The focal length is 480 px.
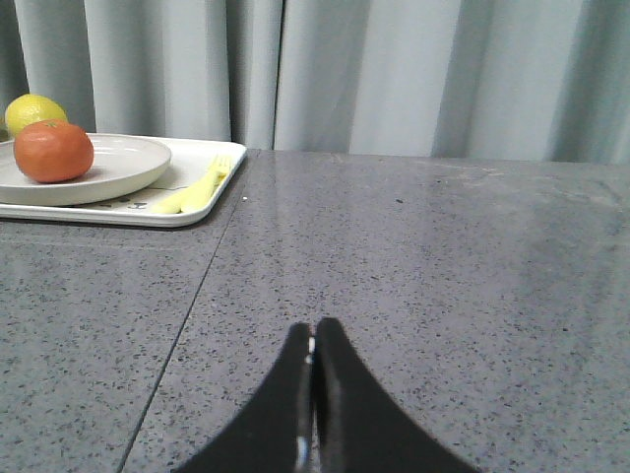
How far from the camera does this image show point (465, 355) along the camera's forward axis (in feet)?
0.93

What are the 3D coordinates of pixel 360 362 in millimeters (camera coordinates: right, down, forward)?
(9, 26, 92)

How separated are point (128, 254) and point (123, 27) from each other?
0.41m

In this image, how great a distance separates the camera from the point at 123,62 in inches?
26.30

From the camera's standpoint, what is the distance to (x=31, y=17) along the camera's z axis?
0.65 metres

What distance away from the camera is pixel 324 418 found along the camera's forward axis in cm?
8.5

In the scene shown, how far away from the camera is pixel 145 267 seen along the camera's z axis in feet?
1.19

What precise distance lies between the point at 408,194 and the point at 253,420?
0.49 meters

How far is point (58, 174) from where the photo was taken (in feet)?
1.58

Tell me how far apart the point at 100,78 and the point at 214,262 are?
42.8 centimetres

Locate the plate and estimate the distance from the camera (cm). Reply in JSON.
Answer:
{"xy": [129, 163], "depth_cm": 57.3}

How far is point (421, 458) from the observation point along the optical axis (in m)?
0.06

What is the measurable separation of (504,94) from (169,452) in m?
0.64

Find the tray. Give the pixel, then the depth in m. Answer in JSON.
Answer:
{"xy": [148, 212], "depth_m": 0.454}

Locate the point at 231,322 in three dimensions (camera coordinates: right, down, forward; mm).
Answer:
(-50, 61, 303)

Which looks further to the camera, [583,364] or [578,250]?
[578,250]

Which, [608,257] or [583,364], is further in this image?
[608,257]

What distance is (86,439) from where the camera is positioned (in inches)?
8.62

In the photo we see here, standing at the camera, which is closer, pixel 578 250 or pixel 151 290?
pixel 151 290
